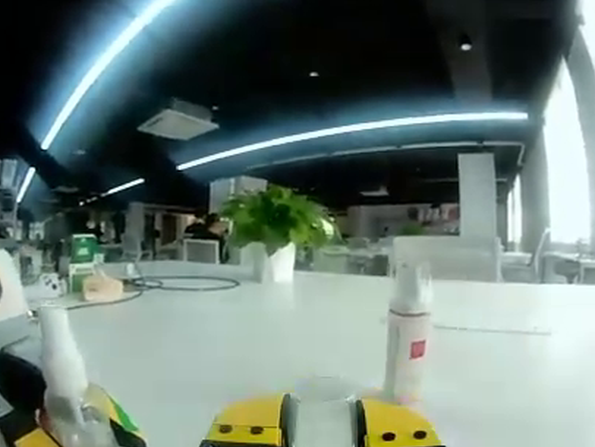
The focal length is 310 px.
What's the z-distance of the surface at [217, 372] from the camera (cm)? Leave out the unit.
29.5

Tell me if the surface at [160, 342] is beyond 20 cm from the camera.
Yes

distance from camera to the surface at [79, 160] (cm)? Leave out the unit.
455.2

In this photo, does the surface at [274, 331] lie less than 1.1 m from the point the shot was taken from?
Yes

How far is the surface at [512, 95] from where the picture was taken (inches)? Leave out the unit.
115.0

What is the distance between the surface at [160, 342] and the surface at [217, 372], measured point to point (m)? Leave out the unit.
0.138

